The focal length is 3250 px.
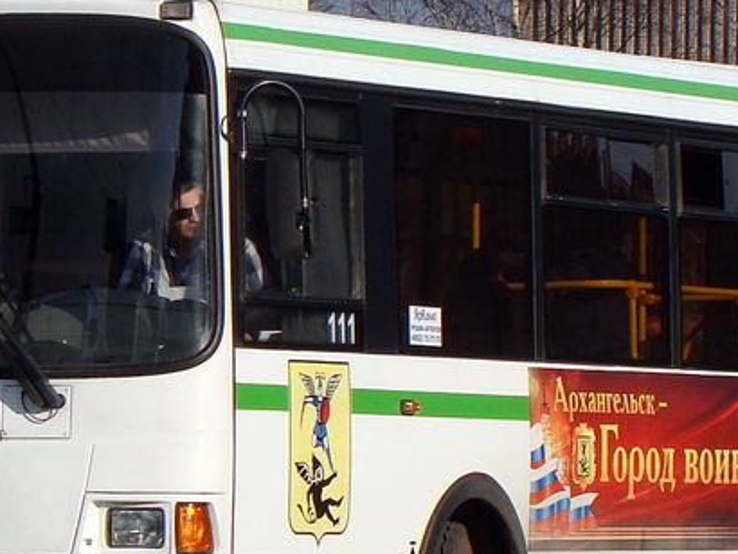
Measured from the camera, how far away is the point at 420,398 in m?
13.2

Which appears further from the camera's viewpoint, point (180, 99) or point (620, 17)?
point (620, 17)

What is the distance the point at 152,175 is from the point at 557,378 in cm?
256

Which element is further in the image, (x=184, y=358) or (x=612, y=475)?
(x=612, y=475)

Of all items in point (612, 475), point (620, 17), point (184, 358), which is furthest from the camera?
point (620, 17)

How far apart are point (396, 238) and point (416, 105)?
0.61m

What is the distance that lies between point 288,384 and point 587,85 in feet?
8.81

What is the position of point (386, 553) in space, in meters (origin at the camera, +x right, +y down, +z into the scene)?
(0.07, 1.09, 12.86)

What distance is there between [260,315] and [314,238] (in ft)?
1.48

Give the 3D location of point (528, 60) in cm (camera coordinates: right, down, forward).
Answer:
(69, -95, 1418)

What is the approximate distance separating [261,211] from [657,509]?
10.00 feet

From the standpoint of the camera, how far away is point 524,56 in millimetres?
14181

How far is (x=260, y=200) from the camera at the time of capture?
1233 cm

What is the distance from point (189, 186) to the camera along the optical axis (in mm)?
12129

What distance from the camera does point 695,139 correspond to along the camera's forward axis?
15.0 meters

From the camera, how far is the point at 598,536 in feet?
46.4

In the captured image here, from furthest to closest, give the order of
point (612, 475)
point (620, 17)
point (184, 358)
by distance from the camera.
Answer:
point (620, 17) > point (612, 475) > point (184, 358)

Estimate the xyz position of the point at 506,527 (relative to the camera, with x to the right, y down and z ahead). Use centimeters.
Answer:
(57, 105, 1357)

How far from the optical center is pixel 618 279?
14.4 m

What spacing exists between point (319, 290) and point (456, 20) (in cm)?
3653

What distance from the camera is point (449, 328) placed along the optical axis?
13393 millimetres

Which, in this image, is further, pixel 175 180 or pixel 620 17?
pixel 620 17

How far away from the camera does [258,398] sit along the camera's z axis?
1228 centimetres
